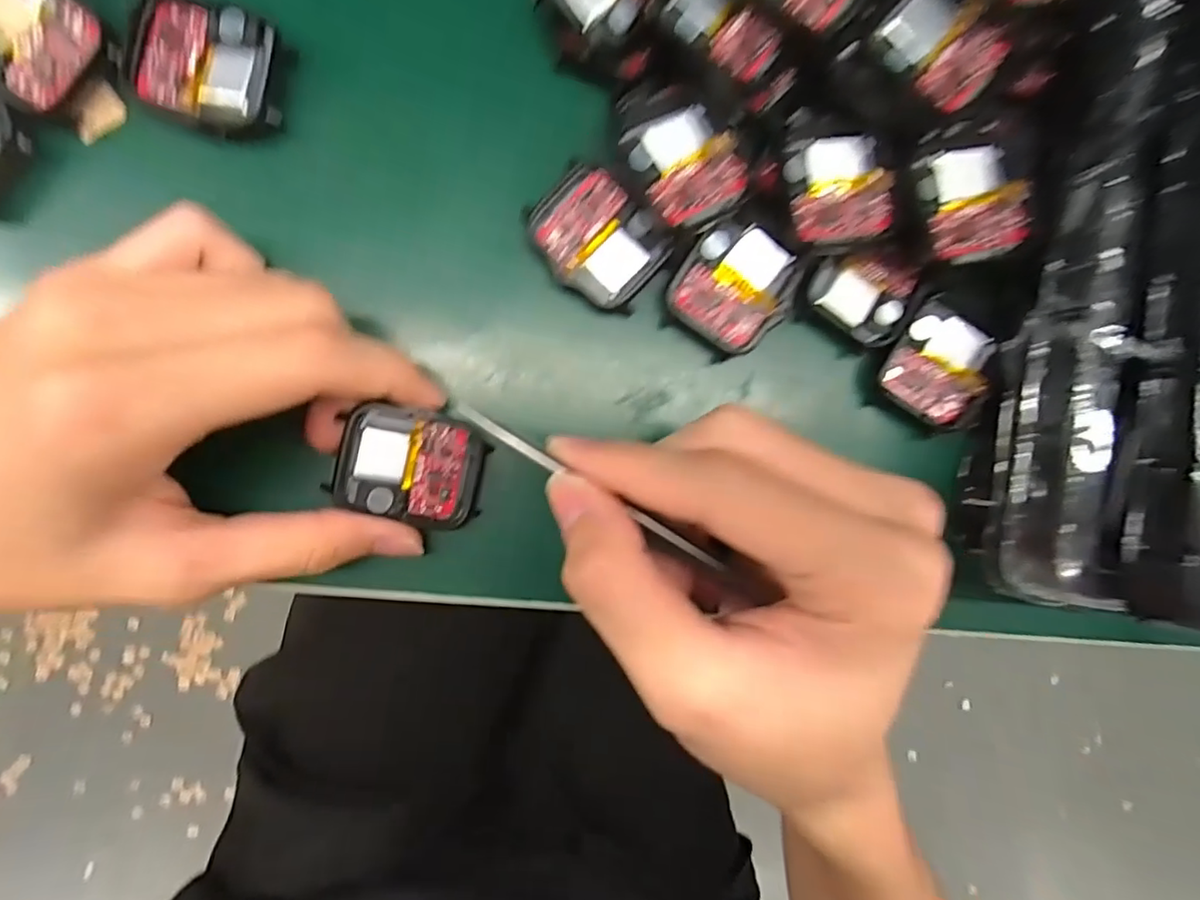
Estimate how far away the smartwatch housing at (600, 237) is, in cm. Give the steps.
Endpoints: (548, 193), (646, 285)
Actual size ≈ 4.5 cm
Size in pixels = √((646 - 548)² + (285 - 193)²) = 134 px
Focal length ≈ 590 px
Distance from the camera = focal length · actual size / size in pixels = 590 · 4.5 / 134 = 19.8 cm
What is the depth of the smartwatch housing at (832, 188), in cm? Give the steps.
Endpoints: (832, 114), (832, 247)
Actual size ≈ 4.4 cm
Size in pixels = 247 - 114 = 133 px
Distance from the camera = focal length · actual size / size in pixels = 590 · 4.4 / 133 = 19.5 cm
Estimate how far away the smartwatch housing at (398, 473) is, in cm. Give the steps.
Endpoints: (338, 448), (480, 489)
Actual size ≈ 4.9 cm
Size in pixels = √((480 - 338)² + (489 - 448)²) = 148 px
Distance from the camera = focal length · actual size / size in pixels = 590 · 4.9 / 148 = 19.5 cm
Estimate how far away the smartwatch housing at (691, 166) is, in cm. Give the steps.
Endpoints: (651, 95), (715, 218)
Actual size ≈ 4.5 cm
Size in pixels = √((715 - 651)² + (218 - 95)²) = 139 px
Distance from the camera = focal length · actual size / size in pixels = 590 · 4.5 / 139 = 19.1 cm
